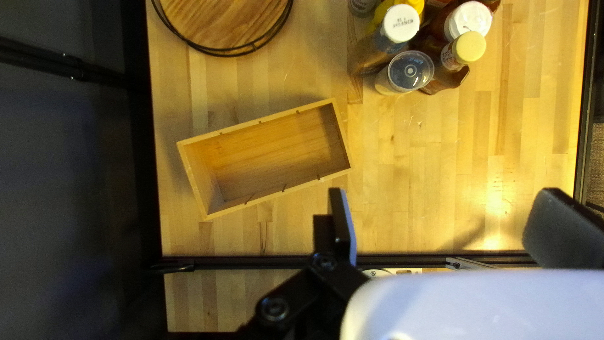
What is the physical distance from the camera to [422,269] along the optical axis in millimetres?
607

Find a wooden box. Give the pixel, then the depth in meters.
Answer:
[270,151], 0.600 meters

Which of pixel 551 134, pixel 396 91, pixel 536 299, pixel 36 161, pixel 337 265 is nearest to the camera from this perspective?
pixel 536 299

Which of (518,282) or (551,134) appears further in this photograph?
(551,134)

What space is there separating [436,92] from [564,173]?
0.286m

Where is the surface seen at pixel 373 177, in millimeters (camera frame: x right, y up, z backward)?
(135, -1, -608)

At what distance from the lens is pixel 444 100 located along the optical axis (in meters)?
0.589

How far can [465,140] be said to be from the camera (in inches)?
23.46

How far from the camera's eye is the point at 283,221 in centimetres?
62.5

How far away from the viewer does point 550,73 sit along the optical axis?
22.74 inches

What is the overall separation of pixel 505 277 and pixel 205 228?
603mm

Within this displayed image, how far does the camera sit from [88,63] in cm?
67.5

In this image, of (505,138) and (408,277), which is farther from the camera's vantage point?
(505,138)

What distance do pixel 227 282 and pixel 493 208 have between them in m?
0.520

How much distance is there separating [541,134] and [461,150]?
0.471 ft

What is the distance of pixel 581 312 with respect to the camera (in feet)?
0.227

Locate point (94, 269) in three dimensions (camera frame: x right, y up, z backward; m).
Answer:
(-0.405, -0.185, -0.651)

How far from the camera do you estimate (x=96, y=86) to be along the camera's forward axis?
26.85 inches
